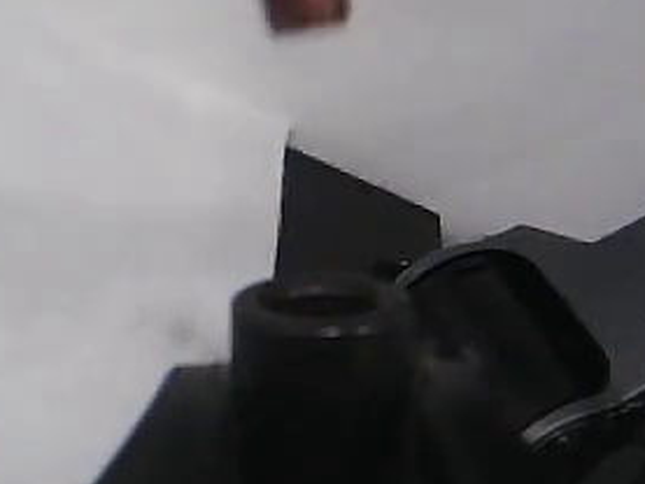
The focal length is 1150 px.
depth from camera for the black sleeve at (315, 389)
Report lengths in centimetres. Return JSON.
Answer:
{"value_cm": 10.2}
How far is the surface at (203, 429) from me, looking through this camera? Report lengths in centimetres. Return JSON.
Answer:
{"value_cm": 10.1}
How far off is the surface at (199, 352) from whoever took this picture? Report lengths in centimetres. Return JSON.
Answer:
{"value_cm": 57.4}
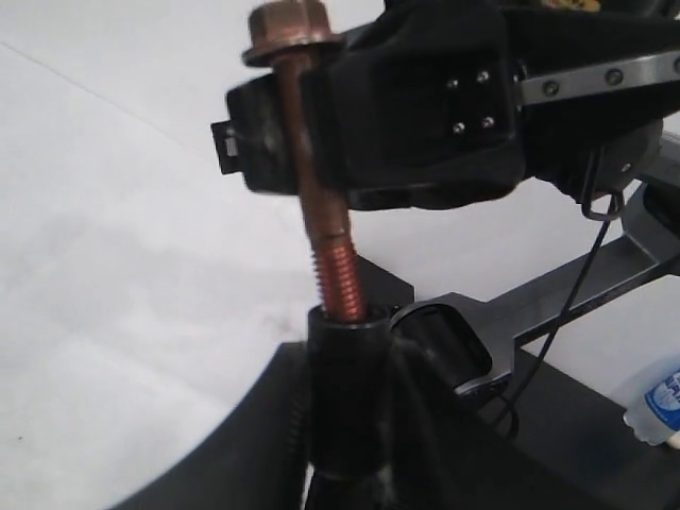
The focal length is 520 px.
depth from camera for the surface at (267, 441)
Report lengths in centimetres. Return JSON.
Answer:
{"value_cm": 7.7}
How far is the short black cylindrical sleeve at (345, 372) from me, looking through this camera? Report lengths in centimetres. Return JSON.
Answer:
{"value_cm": 10.1}
How far off is the long copper-coloured bolt at (310, 191) from whoever took this picture? Report lengths in centimetres. Return JSON.
Answer:
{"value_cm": 10.4}
